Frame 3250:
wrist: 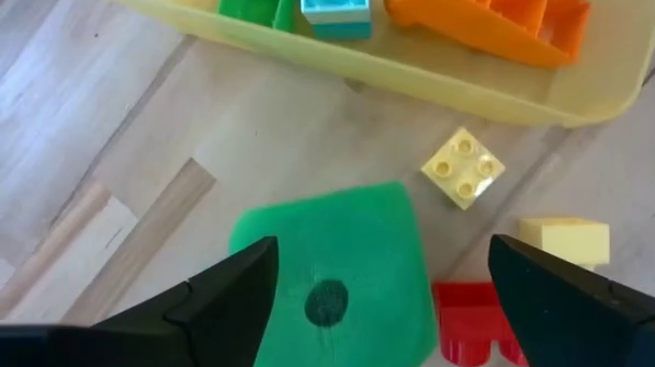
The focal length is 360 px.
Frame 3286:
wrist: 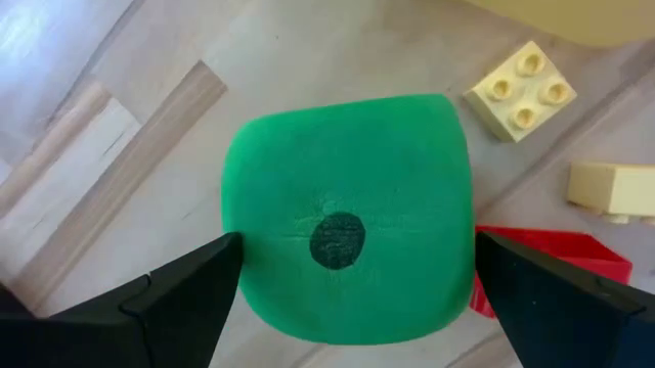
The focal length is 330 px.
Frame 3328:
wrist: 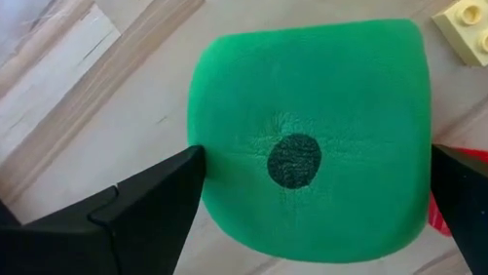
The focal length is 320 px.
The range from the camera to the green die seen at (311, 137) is 3.9 inches.
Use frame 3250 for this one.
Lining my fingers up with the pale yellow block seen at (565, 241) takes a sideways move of 3.7 inches to the right.
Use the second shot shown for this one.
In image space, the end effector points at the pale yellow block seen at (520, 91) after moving up.
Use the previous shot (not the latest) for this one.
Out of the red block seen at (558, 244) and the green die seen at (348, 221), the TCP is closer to the green die.
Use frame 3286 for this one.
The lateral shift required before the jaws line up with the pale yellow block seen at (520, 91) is 2.9 inches to the right.
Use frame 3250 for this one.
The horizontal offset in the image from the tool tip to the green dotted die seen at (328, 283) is 0.8 inches to the left.
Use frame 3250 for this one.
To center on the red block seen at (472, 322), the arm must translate right.
